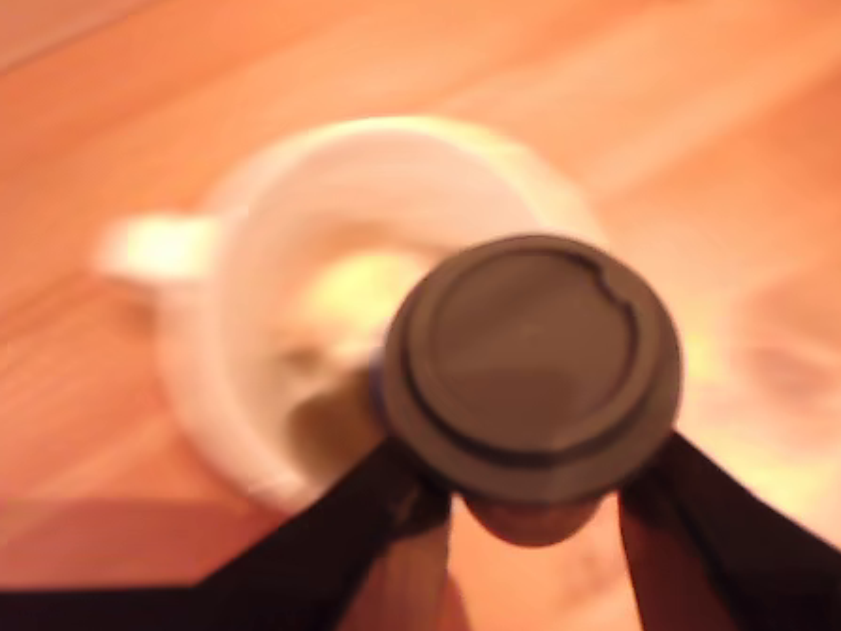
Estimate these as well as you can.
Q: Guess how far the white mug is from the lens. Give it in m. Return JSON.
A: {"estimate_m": 0.173}
